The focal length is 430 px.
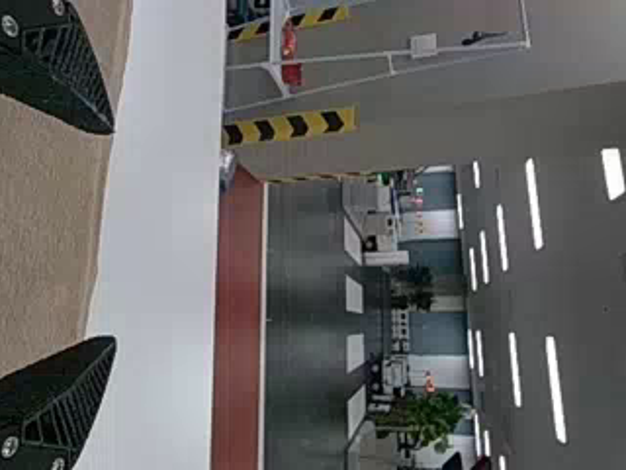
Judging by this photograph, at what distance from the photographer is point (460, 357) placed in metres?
12.60

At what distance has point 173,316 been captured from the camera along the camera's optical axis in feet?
1.56

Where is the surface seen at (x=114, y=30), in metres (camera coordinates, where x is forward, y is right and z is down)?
(0.379, -0.185, -0.191)

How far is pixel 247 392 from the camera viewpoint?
2732 mm

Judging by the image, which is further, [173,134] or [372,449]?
[372,449]

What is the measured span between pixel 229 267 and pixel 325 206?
3.13 meters

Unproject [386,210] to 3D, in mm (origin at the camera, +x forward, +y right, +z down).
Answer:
(8722, 1459, -494)

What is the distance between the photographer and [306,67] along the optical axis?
231.4 cm

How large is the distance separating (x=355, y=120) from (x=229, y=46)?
35.56 inches

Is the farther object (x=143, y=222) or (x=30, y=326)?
(x=143, y=222)

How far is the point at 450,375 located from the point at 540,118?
11.65m

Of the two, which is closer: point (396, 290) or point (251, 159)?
point (251, 159)

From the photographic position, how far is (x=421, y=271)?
12875 mm

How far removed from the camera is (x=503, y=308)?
28.519ft

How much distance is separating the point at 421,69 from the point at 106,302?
2.10 metres

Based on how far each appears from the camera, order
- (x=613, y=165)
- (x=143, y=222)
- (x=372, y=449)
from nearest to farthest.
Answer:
(x=143, y=222), (x=613, y=165), (x=372, y=449)

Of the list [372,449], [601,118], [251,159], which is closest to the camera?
[601,118]

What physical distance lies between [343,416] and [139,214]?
595.0cm

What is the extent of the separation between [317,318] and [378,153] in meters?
2.56

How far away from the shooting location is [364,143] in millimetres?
2450

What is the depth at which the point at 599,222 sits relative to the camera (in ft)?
13.36

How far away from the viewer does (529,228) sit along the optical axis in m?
6.55

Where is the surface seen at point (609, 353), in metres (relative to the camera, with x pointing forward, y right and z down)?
(4.015, 2.656, 1.066)
